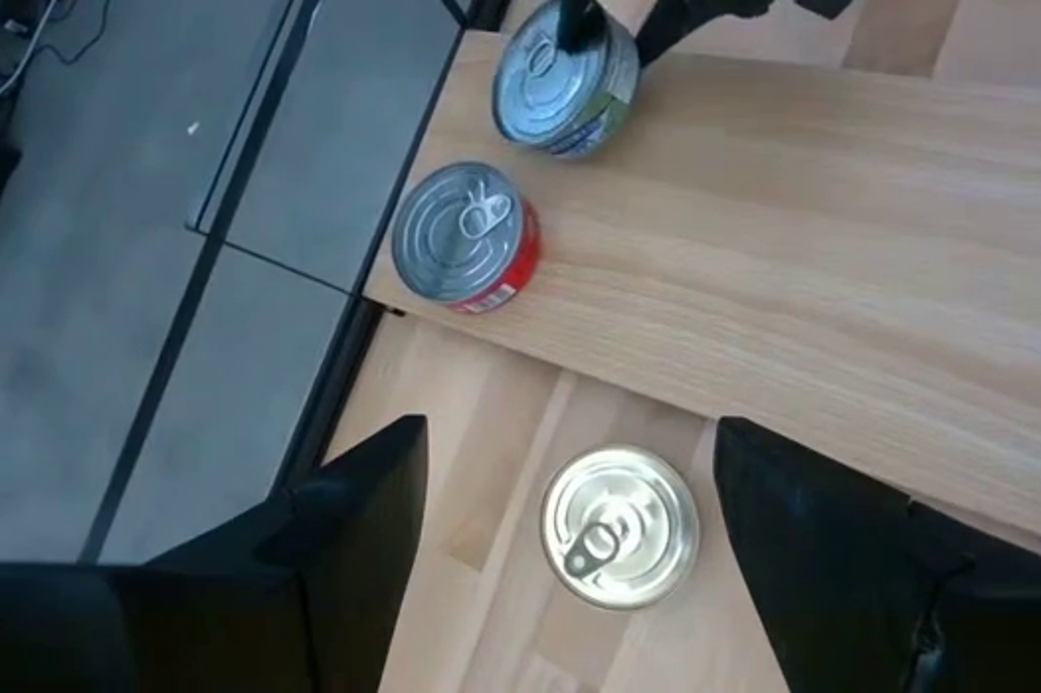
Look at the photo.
With the gripper opened to 2 in, will the silver-topped tin at (620, 525) fit between the fingers?
Answer:
no
Edge to edge, how wide is the red-labelled tin at (466, 240)?
Answer:
3.5 in
